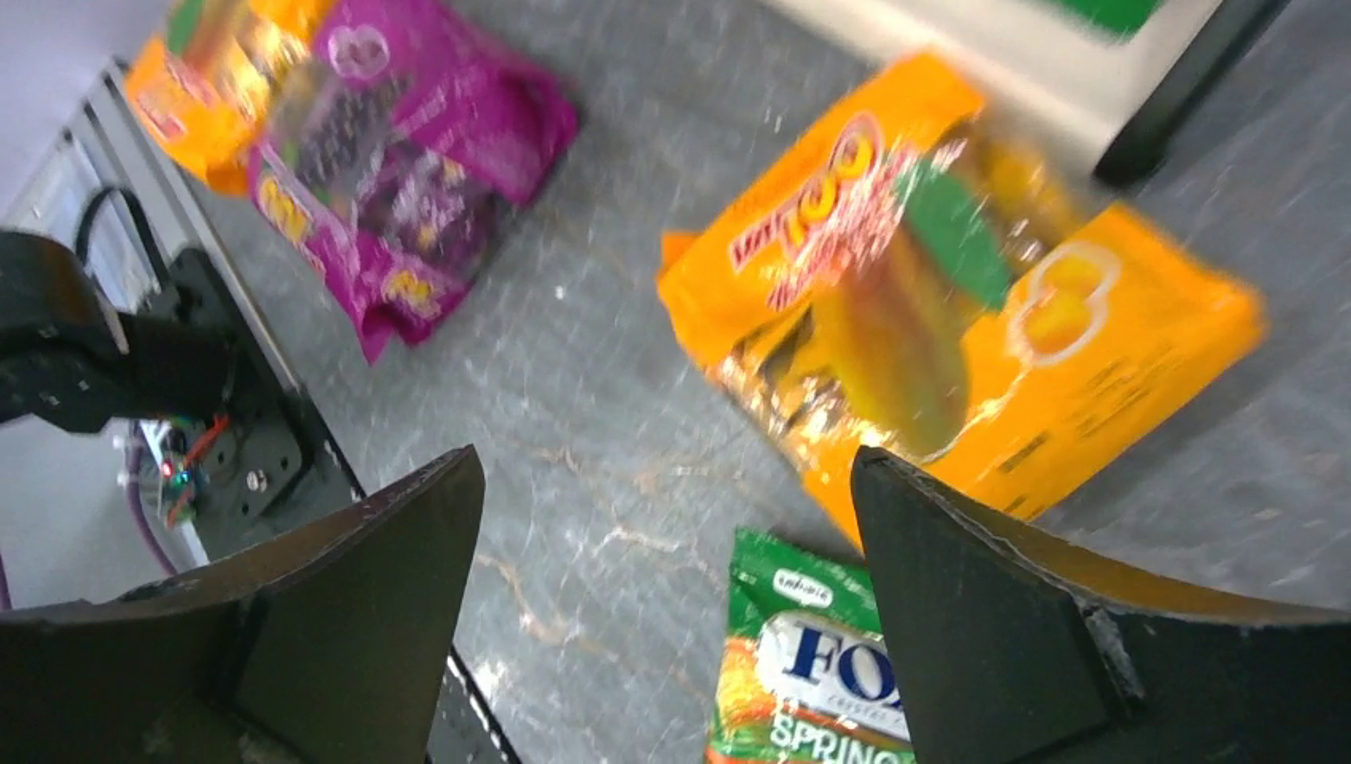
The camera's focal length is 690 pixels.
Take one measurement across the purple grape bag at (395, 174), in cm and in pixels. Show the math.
Real size ≈ 13.7 cm
Endpoints: (279, 96), (489, 238)
Apparent size = √((489 - 279)² + (238 - 96)²) = 254 px
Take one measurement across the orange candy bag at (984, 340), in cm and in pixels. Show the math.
Real size ≈ 15.4 cm
Endpoints: (815, 123), (1091, 476)
Apparent size = √((1091 - 815)² + (476 - 123)²) = 448 px
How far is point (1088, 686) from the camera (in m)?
0.065
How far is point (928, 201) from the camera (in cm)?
21.4
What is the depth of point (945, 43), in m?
0.261
